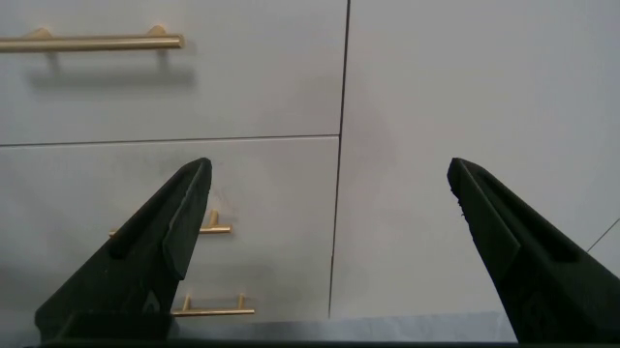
Question: Checking: how far is the spot at [144, 187] from my camera right now?
Options: 0.70 meters | 0.36 meters
Answer: 0.36 meters

Question: Give the depth of the spot at [205, 21] relative to the camera.
Options: 0.24 meters | 0.89 meters | 0.37 meters | 0.58 meters
Answer: 0.24 meters

Question: Depth-wise, which is further back, the spot at [321, 207] or the spot at [289, 117]?
Options: the spot at [321, 207] | the spot at [289, 117]
Answer: the spot at [321, 207]

